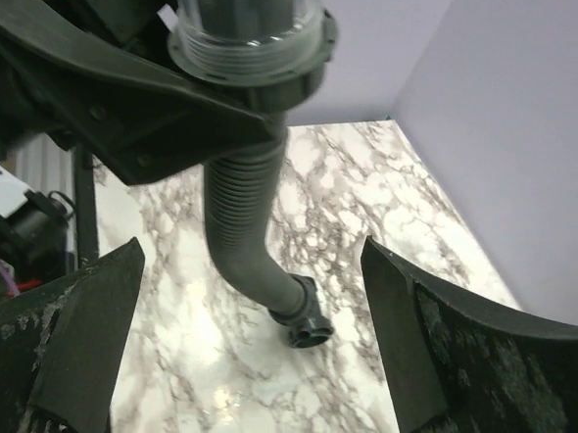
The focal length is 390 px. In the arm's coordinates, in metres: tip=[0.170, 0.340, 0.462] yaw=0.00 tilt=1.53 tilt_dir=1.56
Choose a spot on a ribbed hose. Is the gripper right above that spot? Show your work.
Ribbed hose: pixel (239, 180)
Where the gripper would land: (189, 424)
Gap right in the image ~ -0.002 m
Gap up in the image ~ 0.060 m
Image right, in the arm's axes = (cos(yaw), sin(yaw)) = (cos(0.00), sin(0.00)) = (1.000, 0.000)
Image up, in the arm's axes = (-sin(yaw), cos(yaw)) = (0.000, 1.000)
Move = gap right * image right + gap up * image up = -0.002 * (1.000, 0.000) + 0.060 * (0.000, 1.000) = (-0.002, 0.060) m
New position = tip + move = (0.170, 0.340) + (-0.002, 0.060) = (0.168, 0.400) m
Distance to move = sqrt((-0.002)**2 + 0.060**2) = 0.060 m
Lined up (within 0.02 m)? 0.060 >= 0.02, so no
